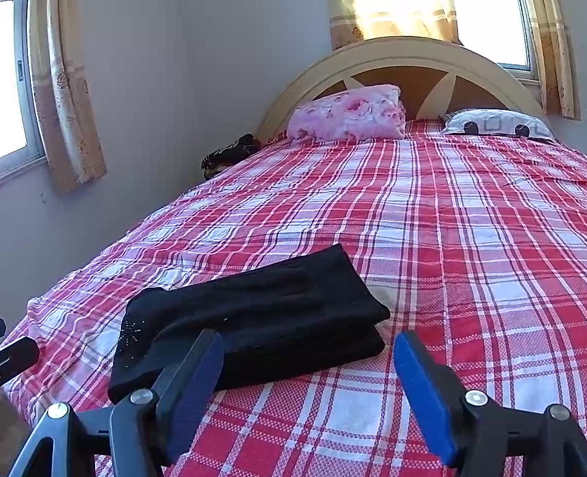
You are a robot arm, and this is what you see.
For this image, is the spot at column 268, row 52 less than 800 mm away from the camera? No
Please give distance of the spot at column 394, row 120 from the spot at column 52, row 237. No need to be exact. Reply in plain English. Straight line: 1589 mm.
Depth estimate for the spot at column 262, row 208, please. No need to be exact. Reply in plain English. Its depth is about 676 mm.
